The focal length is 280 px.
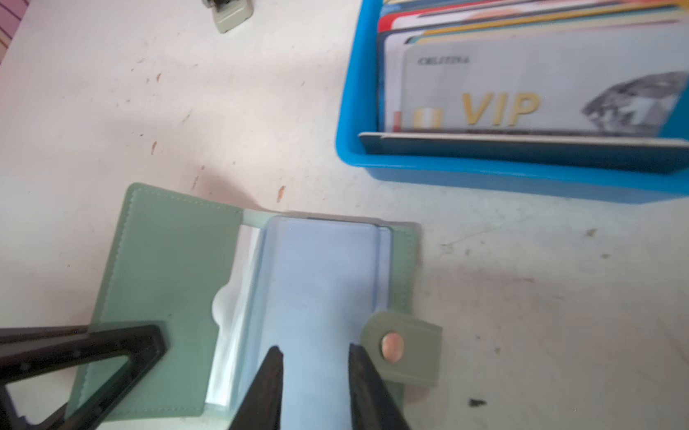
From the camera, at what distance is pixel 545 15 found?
0.11 meters

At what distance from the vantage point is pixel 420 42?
0.12 m

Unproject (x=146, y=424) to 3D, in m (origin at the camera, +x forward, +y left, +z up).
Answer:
(0.153, 0.116, -0.115)

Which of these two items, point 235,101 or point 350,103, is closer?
point 350,103

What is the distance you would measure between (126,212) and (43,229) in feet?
0.60

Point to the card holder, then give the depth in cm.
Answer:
(172,283), 13.5 cm

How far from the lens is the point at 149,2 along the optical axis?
243 mm

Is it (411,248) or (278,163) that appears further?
(278,163)

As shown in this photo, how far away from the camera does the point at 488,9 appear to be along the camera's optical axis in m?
0.11

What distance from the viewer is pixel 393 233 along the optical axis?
0.467ft

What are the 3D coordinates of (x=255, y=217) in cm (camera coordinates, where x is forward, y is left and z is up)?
(16.4, 5.5, -0.1)

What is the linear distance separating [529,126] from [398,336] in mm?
92

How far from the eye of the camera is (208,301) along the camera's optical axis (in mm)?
148

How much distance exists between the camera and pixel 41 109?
0.829 ft

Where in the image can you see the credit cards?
(532, 90)

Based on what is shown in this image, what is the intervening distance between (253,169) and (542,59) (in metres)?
0.15

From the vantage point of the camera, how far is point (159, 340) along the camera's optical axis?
12.8 cm

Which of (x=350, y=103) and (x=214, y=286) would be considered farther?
(x=214, y=286)

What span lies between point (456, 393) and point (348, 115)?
4.74 inches

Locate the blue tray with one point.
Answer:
(489, 172)
